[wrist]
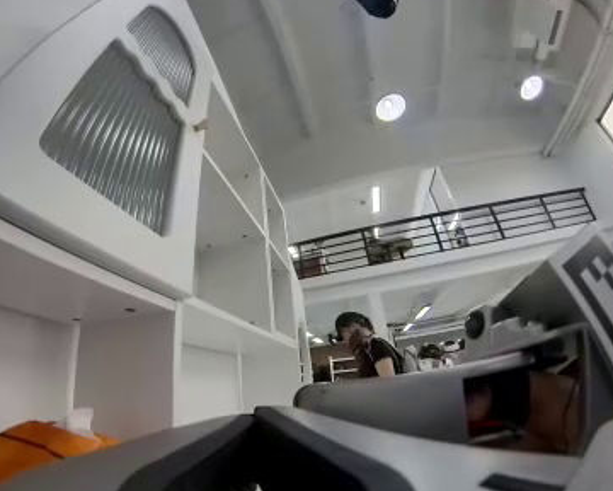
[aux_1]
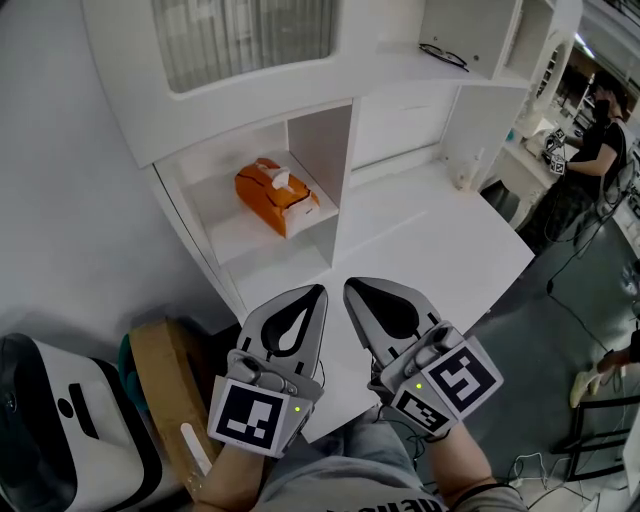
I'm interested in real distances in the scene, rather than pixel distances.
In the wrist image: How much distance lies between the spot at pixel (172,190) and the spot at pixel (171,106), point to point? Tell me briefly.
roughly 169 mm
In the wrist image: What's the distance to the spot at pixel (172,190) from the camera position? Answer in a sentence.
It's 349 mm away.
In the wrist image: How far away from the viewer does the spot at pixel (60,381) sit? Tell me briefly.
239 mm, roughly.
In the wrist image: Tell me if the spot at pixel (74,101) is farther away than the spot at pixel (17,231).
Yes
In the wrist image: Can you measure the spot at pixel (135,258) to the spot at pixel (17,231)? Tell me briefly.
approx 127 mm
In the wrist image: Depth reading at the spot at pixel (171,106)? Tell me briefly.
389 mm.
